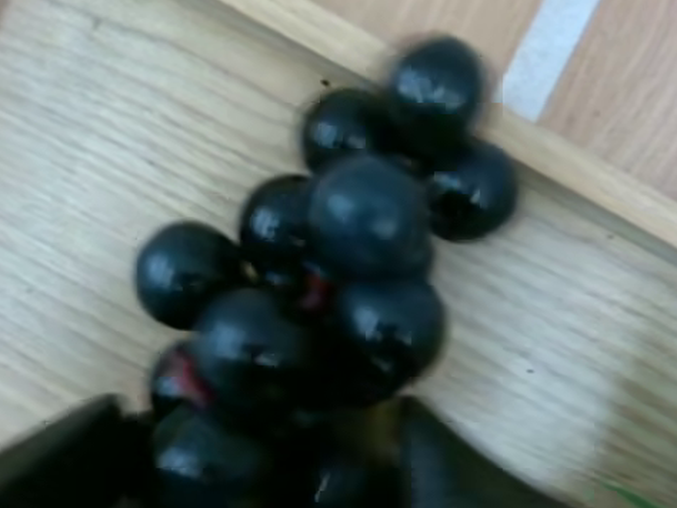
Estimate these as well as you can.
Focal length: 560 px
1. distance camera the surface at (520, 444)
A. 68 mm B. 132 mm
B
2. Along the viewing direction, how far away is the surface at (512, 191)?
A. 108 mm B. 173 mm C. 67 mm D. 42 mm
A
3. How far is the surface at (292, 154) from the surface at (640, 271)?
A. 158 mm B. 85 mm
B
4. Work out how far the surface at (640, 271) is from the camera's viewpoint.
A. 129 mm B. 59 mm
A
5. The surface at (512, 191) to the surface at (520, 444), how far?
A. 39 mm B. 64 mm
B
